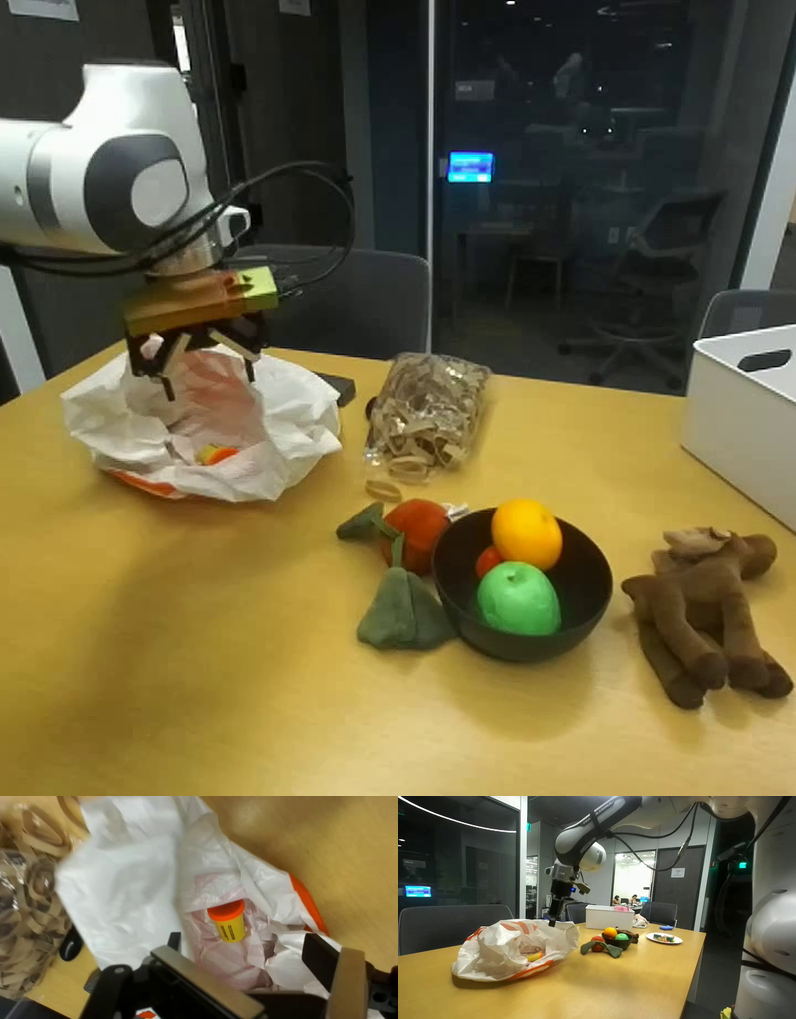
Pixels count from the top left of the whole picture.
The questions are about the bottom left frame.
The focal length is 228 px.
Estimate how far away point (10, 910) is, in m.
0.279
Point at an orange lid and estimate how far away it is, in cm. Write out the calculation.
Position in the image: (227, 912)
Opposite edges: (209, 916), (244, 907)
Apparent size = sqrt((244 - 209)^2 + (916 - 907)^2) = 36 px
Physical size ≈ 4.7 cm
Distance from the camera = focal length * physical size / apparent size = 228 * 4.7 / 36 = 29.8 cm
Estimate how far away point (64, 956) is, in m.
0.378
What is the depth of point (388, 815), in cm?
26.6
